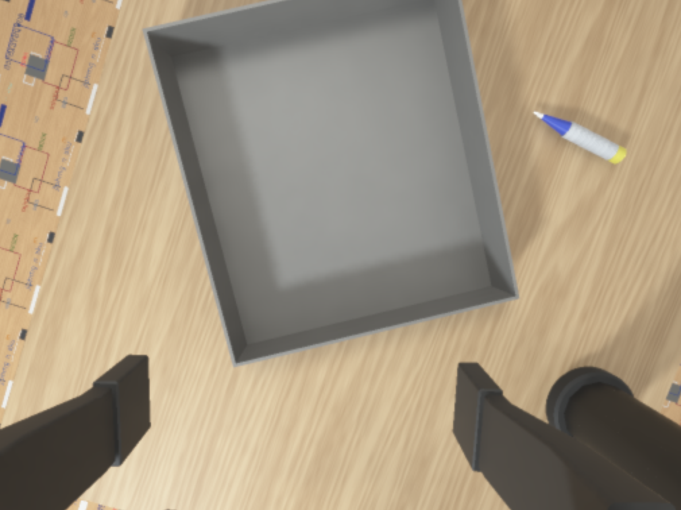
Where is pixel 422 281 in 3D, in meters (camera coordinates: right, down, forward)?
(0.086, 0.028, 0.447)

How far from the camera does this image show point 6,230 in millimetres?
1055

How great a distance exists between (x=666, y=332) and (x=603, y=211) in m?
0.154

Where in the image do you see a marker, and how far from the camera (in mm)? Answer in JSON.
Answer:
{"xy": [585, 138], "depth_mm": 426}

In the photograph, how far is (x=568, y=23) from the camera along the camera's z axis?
0.431 meters

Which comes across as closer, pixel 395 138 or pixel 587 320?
pixel 395 138

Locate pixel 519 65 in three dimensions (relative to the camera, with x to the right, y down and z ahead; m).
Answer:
(0.182, -0.192, 0.433)

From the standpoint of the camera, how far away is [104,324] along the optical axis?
17.38 inches

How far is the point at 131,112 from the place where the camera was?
423 mm

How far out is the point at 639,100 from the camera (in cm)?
44.1

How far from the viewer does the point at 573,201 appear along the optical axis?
0.448 m

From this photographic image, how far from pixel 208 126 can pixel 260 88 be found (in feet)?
0.211

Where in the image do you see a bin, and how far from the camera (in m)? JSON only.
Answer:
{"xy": [333, 166], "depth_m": 0.433}

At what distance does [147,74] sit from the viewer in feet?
1.381

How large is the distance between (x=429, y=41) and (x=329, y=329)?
11.99 inches

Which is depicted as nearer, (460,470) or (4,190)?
(460,470)

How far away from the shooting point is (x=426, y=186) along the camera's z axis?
1.437 feet

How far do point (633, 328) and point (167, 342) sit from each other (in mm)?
500
